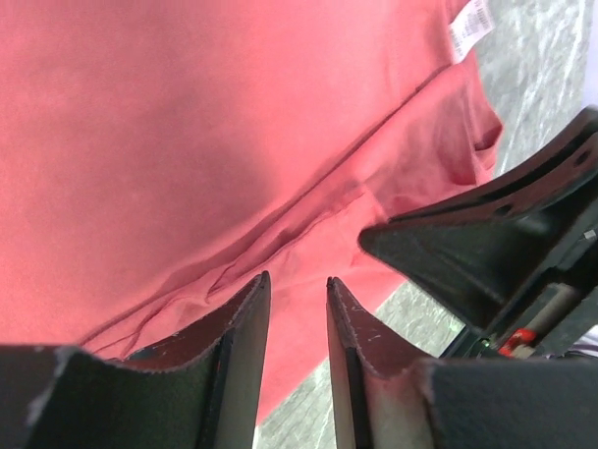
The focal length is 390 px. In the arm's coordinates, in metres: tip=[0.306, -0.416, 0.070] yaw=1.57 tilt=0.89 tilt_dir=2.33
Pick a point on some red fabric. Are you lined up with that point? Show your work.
Red fabric: at (194, 146)
Going straight down, the gripper lands at: (229, 248)
Offset right in the image: about -0.015 m
Offset up in the image: about 0.049 m
Image right, in the arm's axes = (cos(yaw), sin(yaw)) = (cos(1.57), sin(1.57)) = (0.001, 1.000)
Image up, in the arm's axes = (-sin(yaw), cos(yaw)) = (-1.000, 0.001)
Move = offset right * image right + offset up * image up = -0.015 * (0.001, 1.000) + 0.049 * (-1.000, 0.001) = (-0.049, -0.015) m
New position = tip + move = (0.306, -0.416) + (-0.049, -0.015) = (0.257, -0.431) m
Length of the move = sqrt((-0.049)^2 + (-0.015)^2) = 0.051 m
Lined up (within 0.02 m)? 0.051 >= 0.02, so no
